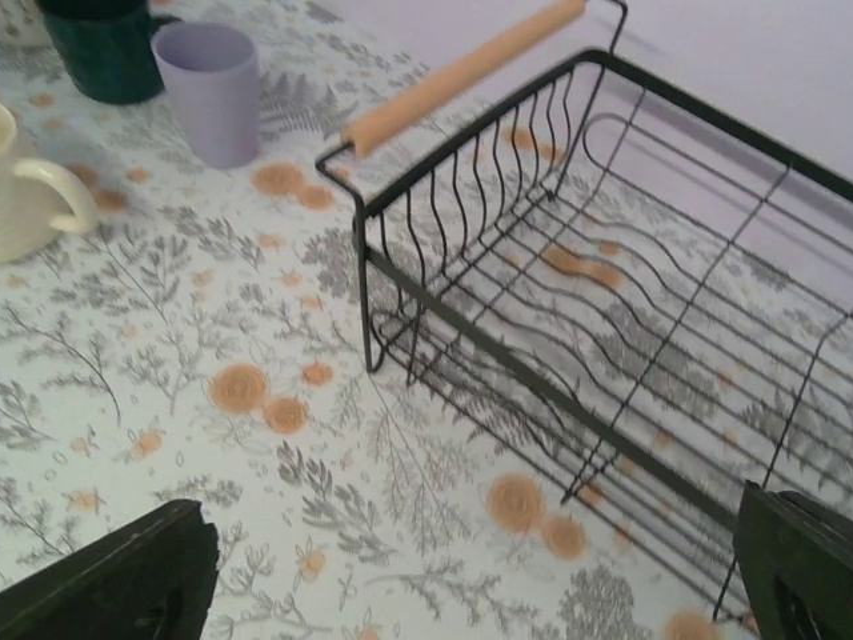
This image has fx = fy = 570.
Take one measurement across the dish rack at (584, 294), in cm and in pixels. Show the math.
Physical size: about 31.8 cm
Opposite edges: (548, 477), (777, 143)
Apparent size = sqrt((777 - 548)^2 + (477 - 143)^2) = 405 px
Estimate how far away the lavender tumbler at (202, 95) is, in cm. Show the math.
Physical size: about 7.3 cm
Opposite edges: (172, 104), (259, 79)
Apparent size = sqrt((259 - 172)^2 + (104 - 79)^2) = 91 px
Distance from the camera = focal length * physical size / apparent size = 570 * 7.3 / 91 = 45.7 cm
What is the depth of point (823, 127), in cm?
49.4
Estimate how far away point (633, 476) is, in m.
0.43
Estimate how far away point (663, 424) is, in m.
0.46
